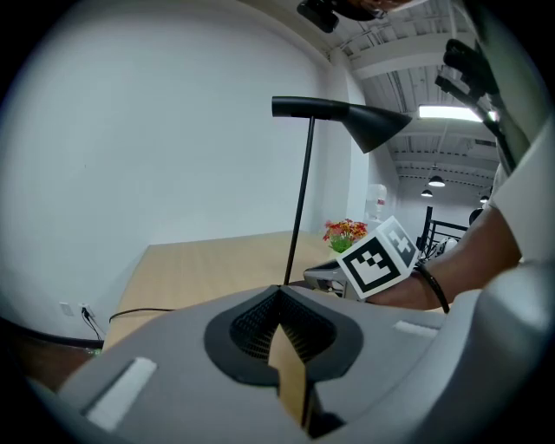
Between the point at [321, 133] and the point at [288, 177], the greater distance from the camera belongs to the point at [321, 133].
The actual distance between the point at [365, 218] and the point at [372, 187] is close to 41 centimeters.
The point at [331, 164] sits 108 centimeters from the camera.
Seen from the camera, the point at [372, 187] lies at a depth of 140 centimeters.
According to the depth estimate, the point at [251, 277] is 36 centimeters from the camera.
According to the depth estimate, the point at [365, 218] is 144 centimeters from the camera.
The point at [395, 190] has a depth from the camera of 336 centimeters.
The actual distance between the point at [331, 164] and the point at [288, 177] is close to 51 centimeters.
